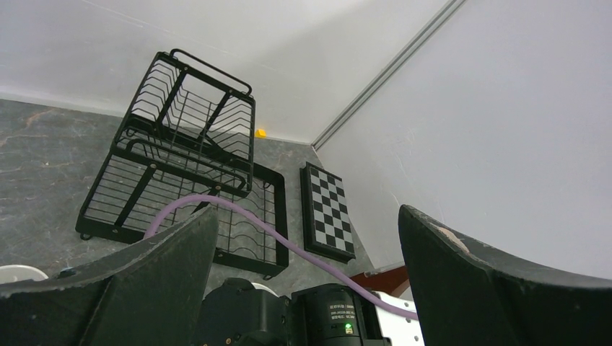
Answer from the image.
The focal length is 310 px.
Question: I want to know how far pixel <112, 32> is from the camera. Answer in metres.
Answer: 0.610 m

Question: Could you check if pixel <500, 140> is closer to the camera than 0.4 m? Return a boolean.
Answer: false

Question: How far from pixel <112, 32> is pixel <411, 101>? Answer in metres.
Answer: 0.798 m

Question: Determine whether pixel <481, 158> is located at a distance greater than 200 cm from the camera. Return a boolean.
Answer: false

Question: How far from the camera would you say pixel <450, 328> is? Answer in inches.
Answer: 3.7 in

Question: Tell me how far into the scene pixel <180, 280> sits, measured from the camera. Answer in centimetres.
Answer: 10.7 cm

